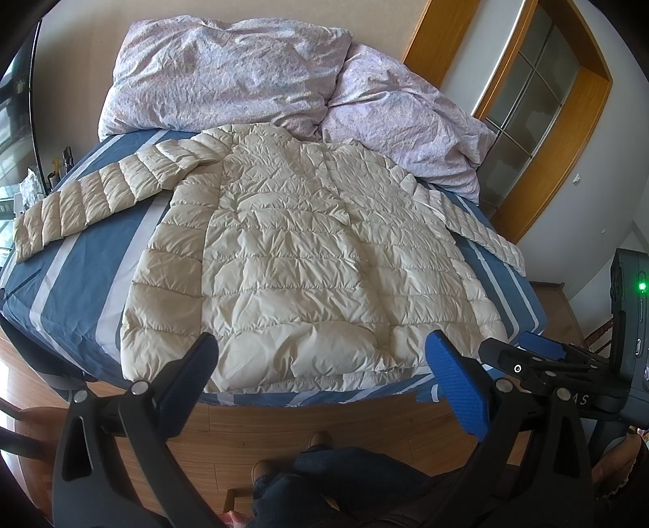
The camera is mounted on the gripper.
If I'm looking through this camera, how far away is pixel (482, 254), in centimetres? approx. 53.0 cm
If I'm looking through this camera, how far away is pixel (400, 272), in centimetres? approx. 35.1 cm
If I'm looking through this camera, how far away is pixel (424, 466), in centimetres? approx. 76.1 cm
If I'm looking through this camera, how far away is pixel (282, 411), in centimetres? approx. 82.3 cm
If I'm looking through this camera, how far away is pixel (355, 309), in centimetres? approx. 26.2 cm
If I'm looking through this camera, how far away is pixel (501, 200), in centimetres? approx. 144.9 cm
